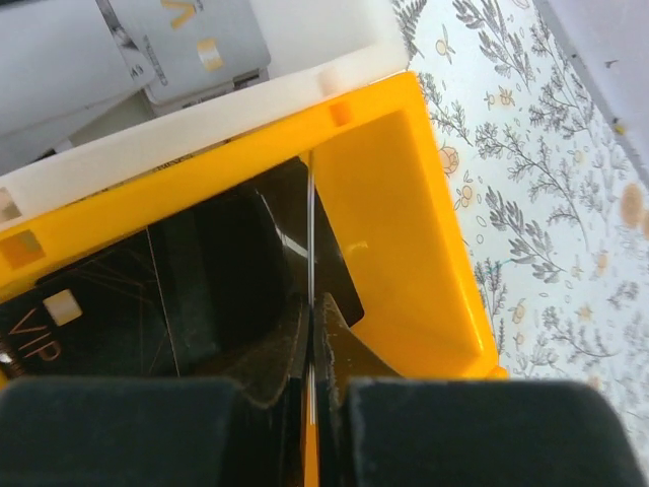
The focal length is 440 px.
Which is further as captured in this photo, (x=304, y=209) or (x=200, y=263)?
(x=304, y=209)

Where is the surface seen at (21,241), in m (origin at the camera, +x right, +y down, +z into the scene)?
(-0.063, 0.000, 0.090)

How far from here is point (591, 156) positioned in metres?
0.354

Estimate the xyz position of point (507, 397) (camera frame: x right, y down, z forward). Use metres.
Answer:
(0.014, 0.012, 0.033)

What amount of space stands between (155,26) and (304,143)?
88 mm

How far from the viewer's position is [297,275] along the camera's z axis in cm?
20.6

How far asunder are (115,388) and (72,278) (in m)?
0.143

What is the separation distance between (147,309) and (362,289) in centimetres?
10.0

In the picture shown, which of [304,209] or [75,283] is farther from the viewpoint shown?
[304,209]

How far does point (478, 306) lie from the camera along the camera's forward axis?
16.9 cm

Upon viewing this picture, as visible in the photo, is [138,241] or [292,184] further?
[292,184]

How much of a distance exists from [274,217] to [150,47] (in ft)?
0.272

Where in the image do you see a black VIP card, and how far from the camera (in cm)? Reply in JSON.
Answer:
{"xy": [83, 316], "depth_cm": 15.7}

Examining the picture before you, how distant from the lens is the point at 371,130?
15.7 centimetres

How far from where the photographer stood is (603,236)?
0.371m

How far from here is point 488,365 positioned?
6.80 inches

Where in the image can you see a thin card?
[310,233]

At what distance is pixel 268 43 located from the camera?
0.201m

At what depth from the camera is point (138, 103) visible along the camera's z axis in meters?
0.168
